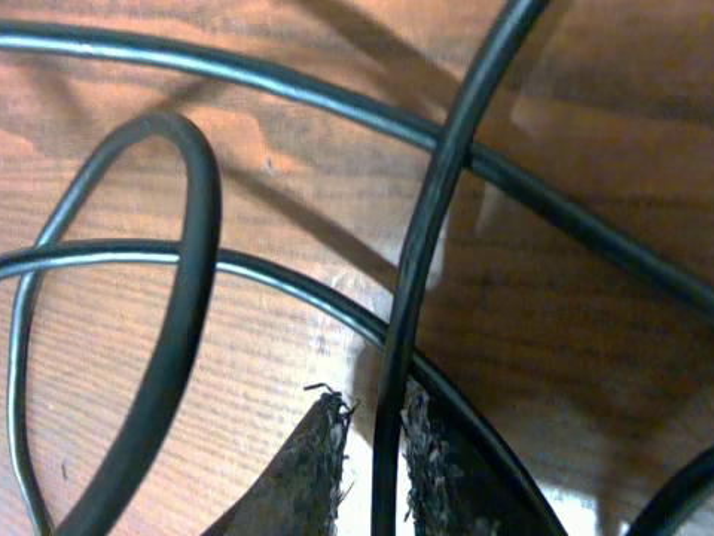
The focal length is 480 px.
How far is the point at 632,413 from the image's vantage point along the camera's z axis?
0.077 meters

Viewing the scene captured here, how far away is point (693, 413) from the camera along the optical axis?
73mm

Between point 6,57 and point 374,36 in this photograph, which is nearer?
point 374,36

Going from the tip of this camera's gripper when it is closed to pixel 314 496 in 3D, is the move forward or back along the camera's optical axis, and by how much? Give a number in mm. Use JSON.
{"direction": "back", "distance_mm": 24}

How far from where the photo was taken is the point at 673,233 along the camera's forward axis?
0.069 m

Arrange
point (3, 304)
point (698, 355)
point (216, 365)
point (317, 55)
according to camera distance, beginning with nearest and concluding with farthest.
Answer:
point (698, 355), point (317, 55), point (216, 365), point (3, 304)

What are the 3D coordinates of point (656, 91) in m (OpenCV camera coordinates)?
(0.043, -0.025, 0.067)

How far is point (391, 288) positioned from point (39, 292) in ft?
0.411

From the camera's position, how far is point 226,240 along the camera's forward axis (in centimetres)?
11.3

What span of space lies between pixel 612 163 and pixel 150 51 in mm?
93

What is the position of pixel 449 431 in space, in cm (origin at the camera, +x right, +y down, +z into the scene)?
(1.6, 2.8, 8.4)

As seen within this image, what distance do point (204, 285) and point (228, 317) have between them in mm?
54

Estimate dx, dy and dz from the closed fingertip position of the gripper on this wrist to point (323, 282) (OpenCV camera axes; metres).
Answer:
(-0.010, -0.032, 0.007)

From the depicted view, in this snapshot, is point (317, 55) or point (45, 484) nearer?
point (317, 55)

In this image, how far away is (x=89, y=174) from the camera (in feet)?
0.421

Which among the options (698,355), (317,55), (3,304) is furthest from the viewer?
(3,304)

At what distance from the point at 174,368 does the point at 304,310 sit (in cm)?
4.6

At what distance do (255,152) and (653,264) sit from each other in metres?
0.077

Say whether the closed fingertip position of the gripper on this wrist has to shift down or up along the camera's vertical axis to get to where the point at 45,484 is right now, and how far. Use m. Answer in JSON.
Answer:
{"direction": "down", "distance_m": 0.047}

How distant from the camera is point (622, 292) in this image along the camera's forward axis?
74mm

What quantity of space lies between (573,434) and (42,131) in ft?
0.504

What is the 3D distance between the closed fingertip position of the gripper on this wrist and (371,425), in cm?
0.8

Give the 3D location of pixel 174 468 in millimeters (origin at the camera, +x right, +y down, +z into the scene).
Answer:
(-53, 58, 141)

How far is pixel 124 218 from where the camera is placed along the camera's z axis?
0.129m

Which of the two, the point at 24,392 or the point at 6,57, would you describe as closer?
the point at 6,57

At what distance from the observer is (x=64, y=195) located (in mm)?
135

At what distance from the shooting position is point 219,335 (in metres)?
0.120
